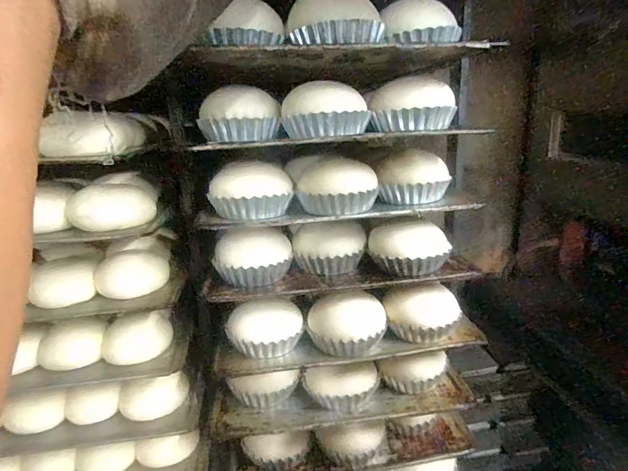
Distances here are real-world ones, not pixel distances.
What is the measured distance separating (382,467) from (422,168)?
38.7 centimetres

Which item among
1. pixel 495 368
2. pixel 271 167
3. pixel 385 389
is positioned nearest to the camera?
pixel 271 167

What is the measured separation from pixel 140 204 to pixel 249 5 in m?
0.235

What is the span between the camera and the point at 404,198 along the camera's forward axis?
0.501m

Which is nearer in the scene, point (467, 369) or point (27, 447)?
point (27, 447)

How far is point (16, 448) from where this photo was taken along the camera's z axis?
507 mm

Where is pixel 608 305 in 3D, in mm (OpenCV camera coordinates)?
(641, 151, 881)

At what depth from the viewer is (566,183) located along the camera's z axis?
103.4 centimetres

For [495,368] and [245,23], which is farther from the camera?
[495,368]

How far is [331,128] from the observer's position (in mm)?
420

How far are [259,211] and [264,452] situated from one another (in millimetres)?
310

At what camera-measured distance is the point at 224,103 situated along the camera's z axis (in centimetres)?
43.4

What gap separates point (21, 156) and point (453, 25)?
1.404 feet

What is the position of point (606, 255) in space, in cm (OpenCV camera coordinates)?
(62.4, 4.2, 86.5)

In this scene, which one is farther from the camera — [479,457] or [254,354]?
[479,457]

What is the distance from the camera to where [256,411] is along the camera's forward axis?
0.523 metres

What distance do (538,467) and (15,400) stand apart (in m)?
1.414

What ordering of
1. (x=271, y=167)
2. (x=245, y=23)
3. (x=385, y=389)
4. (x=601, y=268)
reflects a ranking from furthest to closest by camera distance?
(x=601, y=268), (x=385, y=389), (x=271, y=167), (x=245, y=23)

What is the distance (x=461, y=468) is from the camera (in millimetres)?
1357

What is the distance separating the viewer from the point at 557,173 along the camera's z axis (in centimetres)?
106.4

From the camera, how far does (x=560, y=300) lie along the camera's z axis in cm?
101.6

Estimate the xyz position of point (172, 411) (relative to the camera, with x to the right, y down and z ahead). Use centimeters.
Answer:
(-18.2, 22.7, 52.5)

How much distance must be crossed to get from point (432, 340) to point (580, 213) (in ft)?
2.314
